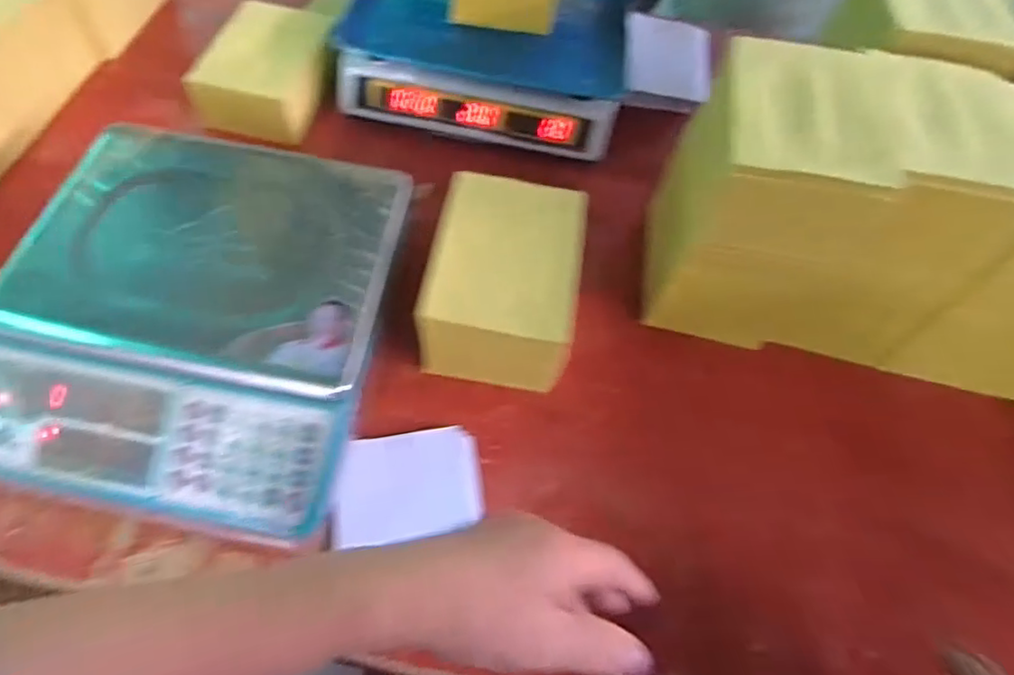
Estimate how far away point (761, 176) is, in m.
0.505
